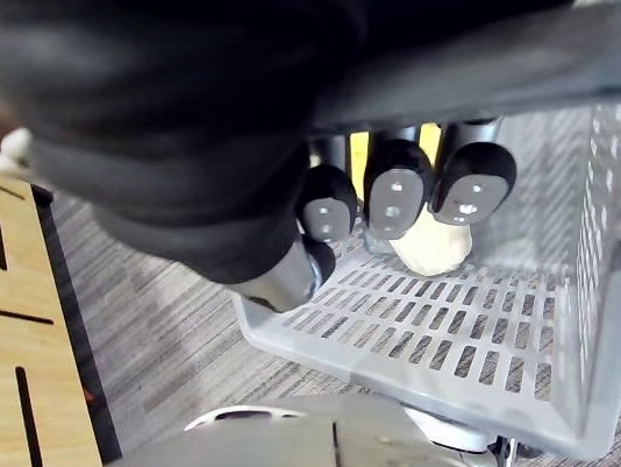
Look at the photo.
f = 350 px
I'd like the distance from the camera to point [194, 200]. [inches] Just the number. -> 2.5
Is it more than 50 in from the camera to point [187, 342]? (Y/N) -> N.
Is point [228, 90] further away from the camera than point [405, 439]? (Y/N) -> N.
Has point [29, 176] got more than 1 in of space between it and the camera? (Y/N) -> Y.
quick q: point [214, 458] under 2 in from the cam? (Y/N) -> N.
